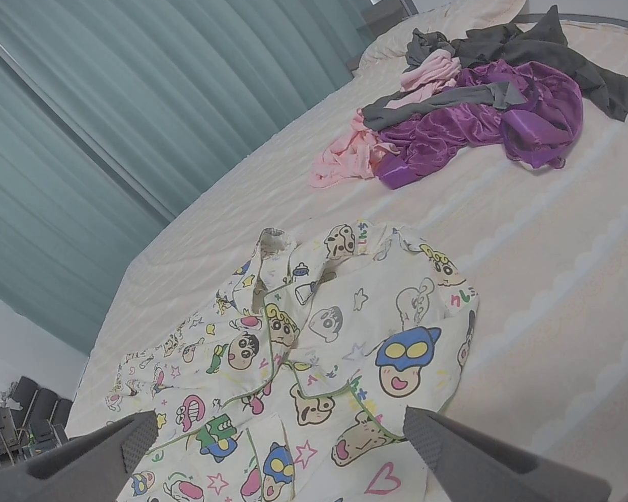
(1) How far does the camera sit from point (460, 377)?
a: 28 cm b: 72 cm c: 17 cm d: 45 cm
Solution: c
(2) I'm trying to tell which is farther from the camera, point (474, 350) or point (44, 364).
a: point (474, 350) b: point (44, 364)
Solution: b
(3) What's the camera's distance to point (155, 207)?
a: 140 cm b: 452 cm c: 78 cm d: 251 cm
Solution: a
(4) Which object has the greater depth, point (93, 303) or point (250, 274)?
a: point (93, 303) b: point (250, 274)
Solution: a
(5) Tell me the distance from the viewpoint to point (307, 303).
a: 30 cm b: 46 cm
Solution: a
